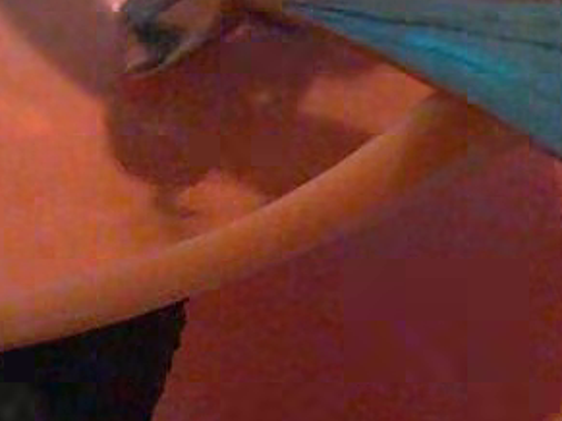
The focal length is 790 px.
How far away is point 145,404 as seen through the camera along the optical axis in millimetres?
78

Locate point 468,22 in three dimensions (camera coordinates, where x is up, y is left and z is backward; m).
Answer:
(0.012, -0.012, -0.050)

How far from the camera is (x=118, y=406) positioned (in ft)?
0.24

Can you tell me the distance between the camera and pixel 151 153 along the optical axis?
5.11 inches

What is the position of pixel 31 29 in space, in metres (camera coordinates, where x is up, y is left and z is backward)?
(0.033, 0.045, -0.148)

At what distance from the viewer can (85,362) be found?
7.0cm

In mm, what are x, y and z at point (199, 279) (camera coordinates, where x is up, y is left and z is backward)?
(-5, 6, -57)

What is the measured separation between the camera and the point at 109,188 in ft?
0.41

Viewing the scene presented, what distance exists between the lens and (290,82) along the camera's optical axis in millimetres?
125

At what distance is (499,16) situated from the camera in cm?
4.9

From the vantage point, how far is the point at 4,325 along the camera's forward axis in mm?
64

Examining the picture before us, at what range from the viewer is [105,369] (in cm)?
7.3
